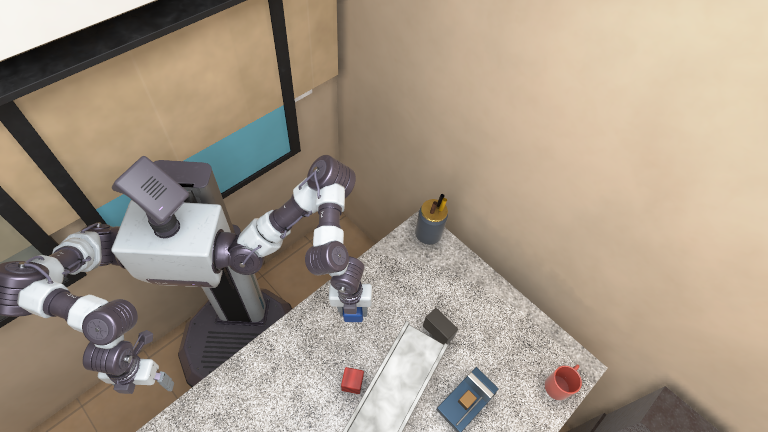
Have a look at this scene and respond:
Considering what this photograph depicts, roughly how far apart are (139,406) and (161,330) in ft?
1.140

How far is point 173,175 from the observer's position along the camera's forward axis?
1.381 metres

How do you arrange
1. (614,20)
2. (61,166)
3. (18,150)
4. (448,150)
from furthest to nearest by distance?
1. (448,150)
2. (61,166)
3. (18,150)
4. (614,20)

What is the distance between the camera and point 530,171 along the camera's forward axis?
4.975 ft

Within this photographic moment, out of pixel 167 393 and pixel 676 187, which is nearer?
pixel 676 187

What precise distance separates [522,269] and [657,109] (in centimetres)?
87.2

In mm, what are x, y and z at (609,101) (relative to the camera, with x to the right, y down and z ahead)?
(549, -279, 1179)

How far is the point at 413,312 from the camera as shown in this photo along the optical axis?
5.420 feet

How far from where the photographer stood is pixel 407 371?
1428 mm

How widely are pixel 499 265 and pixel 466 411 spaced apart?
66.6 cm

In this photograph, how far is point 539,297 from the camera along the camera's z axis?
186.5cm

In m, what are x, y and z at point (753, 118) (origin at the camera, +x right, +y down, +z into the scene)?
(0.737, -0.194, 0.966)

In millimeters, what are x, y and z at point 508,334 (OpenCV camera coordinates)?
(419, 399, 1629)

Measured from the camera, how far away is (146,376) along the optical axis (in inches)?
42.36

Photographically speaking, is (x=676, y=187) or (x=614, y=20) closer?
(x=614, y=20)

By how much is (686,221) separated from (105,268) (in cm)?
191.3

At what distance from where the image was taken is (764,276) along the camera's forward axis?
1.136m

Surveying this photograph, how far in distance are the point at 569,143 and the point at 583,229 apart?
0.982 ft

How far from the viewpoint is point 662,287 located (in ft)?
4.540

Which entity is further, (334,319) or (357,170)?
(357,170)

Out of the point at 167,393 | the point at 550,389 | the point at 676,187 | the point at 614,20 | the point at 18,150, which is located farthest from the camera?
the point at 167,393

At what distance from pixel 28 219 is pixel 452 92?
1.336m

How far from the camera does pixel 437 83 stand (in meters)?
1.608
